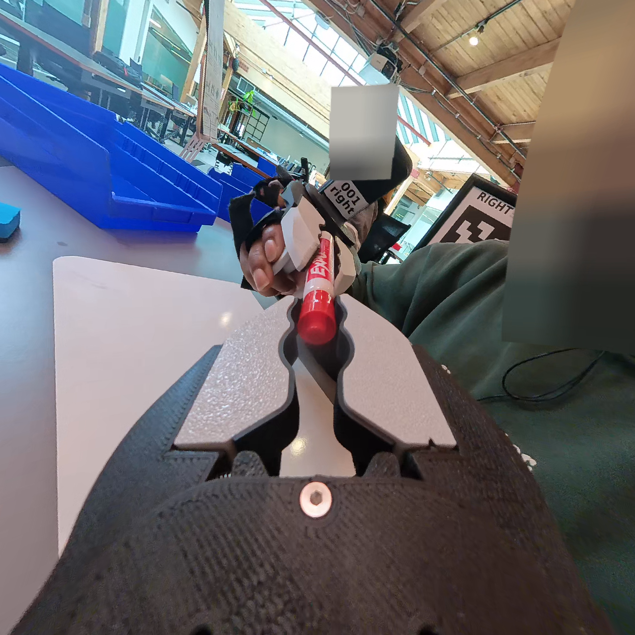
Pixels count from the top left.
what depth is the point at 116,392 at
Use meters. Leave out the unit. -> 0.196
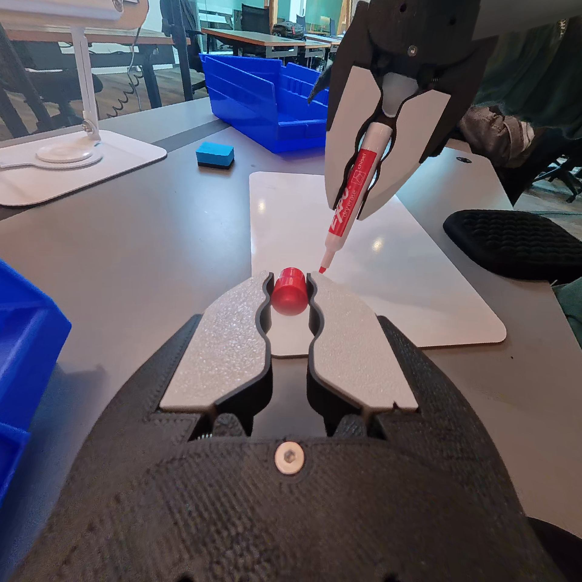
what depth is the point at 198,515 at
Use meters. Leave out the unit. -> 0.042
